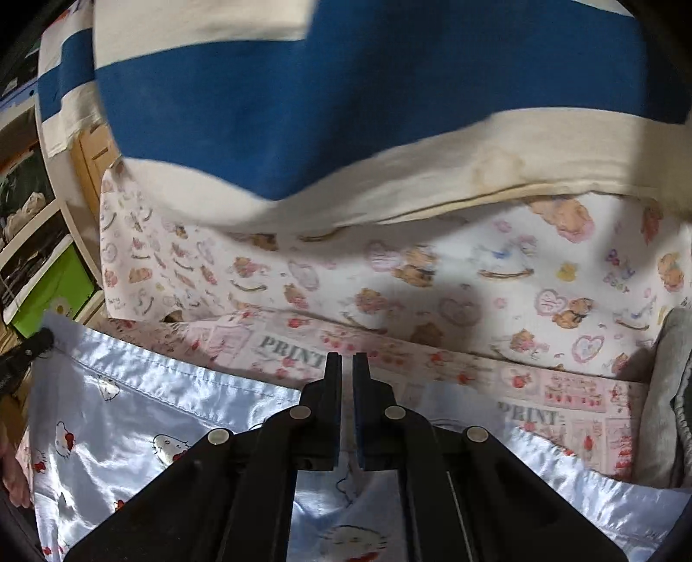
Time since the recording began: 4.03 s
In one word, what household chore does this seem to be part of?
Laundry
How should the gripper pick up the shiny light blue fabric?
Pinch it gently by its hemmed top edge and lift slowly so the smooth material doesn't slip or snag.
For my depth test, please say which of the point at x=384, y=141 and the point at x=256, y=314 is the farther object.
The point at x=256, y=314.
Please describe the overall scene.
Several pieces of patterned fabric are hanging or draped in layers in front of a black two-fingered gripper. They include a blue and cream striped cloth, a white one with teddy bears and hearts, a pink one with printed words, and a shiny light blue one with cartoon cats. Shelves holding a bright green container can be seen on the left.
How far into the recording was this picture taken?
It was taken 4.03 s into the recording.
